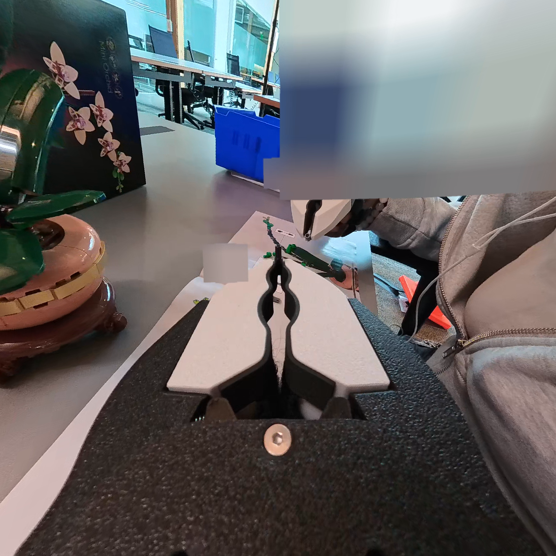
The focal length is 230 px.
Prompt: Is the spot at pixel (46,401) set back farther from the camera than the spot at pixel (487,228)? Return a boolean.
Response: False

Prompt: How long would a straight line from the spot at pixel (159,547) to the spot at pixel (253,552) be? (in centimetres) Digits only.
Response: 1.5

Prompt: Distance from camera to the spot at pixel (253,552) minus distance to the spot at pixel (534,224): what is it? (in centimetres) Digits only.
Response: -18.4

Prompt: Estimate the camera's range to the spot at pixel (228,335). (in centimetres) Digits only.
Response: 8.0

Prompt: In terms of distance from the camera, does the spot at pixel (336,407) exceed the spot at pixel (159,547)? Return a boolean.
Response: True

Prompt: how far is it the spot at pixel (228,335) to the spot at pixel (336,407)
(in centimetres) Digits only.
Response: 4.0

